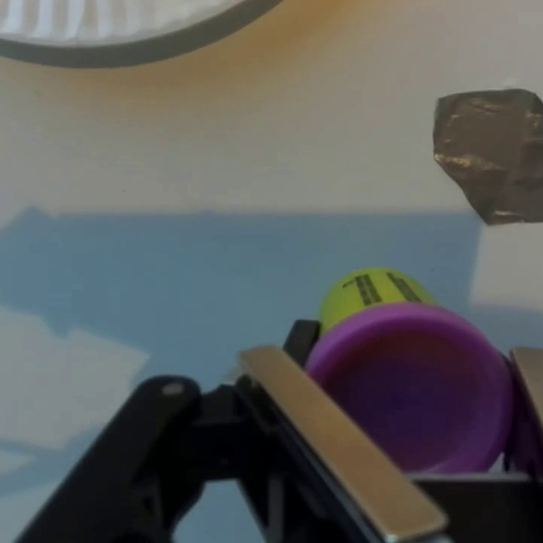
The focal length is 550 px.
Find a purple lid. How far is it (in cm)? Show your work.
Position in the image: (406, 364)
Opposite edges: (355, 314), (497, 456)
Size in pixels = sqrt((497 - 355)**2 + (456 - 314)**2) = 201 px
Actual size ~ 4.6 cm
Distance = focal length * actual size / size in pixels = 550 * 4.6 / 201 = 12.6 cm
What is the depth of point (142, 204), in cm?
20.1
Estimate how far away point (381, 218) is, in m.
0.199
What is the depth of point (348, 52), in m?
0.179
